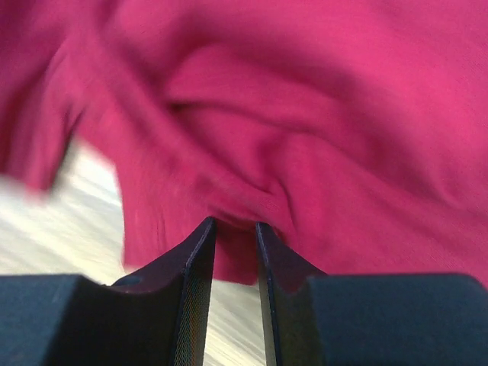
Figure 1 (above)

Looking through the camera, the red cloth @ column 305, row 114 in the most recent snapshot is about 13.9 centimeters away.
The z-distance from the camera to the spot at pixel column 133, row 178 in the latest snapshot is 15.8 centimeters.
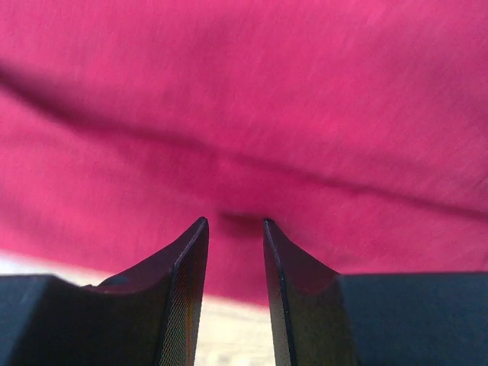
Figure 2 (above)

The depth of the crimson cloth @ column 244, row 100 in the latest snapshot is 14.1 centimeters.
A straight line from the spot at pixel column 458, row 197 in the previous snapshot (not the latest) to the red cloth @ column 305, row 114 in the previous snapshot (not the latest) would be 7.9 centimeters long.
